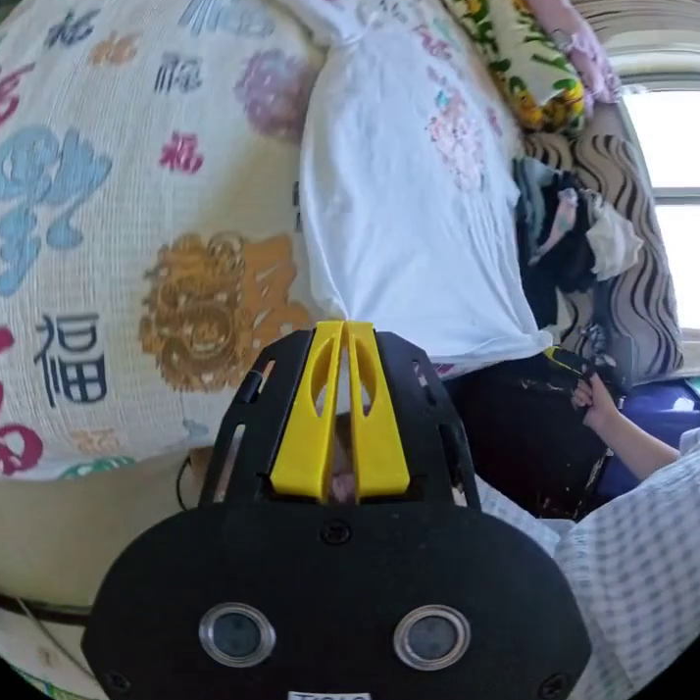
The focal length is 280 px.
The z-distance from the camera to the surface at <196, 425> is 26cm.
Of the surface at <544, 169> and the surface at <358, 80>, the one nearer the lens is the surface at <358, 80>.
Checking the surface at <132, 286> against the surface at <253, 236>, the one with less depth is the surface at <132, 286>.
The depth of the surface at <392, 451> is 7cm.
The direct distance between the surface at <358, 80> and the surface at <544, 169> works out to 84cm.
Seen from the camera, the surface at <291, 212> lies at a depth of 29cm.
